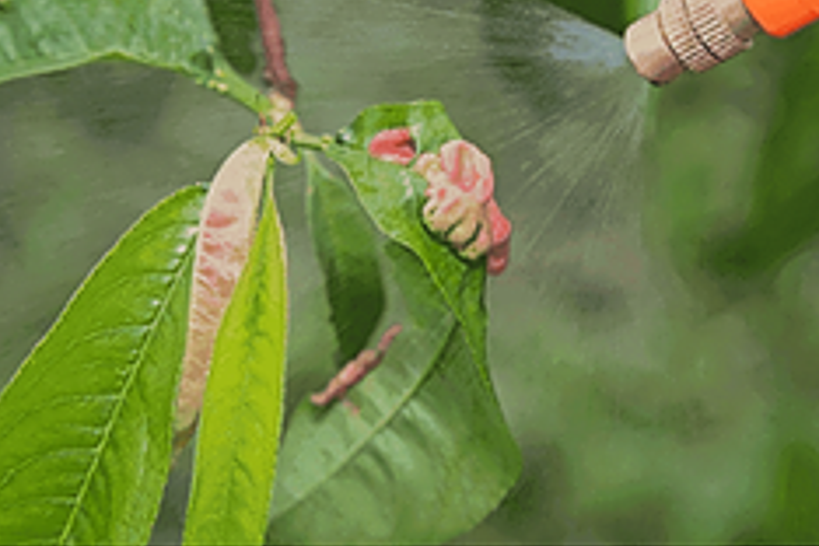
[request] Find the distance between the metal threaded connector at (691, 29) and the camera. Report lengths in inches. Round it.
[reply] 10 inches
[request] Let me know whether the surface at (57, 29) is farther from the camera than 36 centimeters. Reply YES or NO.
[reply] NO
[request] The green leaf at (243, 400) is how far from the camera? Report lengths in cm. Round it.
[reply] 26 centimeters
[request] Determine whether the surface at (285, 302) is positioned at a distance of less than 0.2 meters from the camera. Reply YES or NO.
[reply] NO
